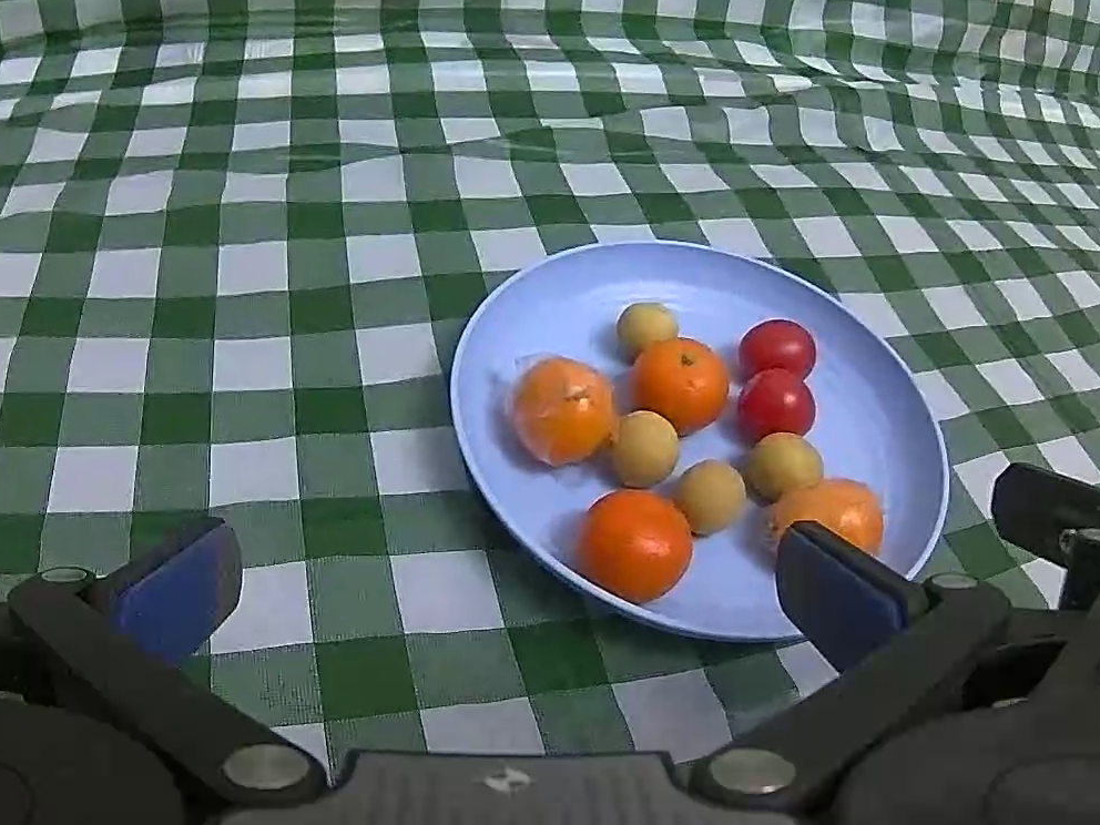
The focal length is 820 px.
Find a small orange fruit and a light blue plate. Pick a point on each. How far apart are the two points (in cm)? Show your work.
Small orange fruit: pixel (563, 406), depth ~ 29.0 cm
Light blue plate: pixel (877, 430), depth ~ 32.9 cm
Offset in the image plane ~ 14.0 cm
Depth offset = 32.9 - 29.0 = 3.9 cm
Distance = sqrt(offset in the image plane**2 + depth offset**2) = sqrt(14.0**2 + 3.9**2) = 14.5 cm
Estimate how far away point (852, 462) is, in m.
0.317
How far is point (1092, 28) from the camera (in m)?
0.681
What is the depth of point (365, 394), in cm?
33.0
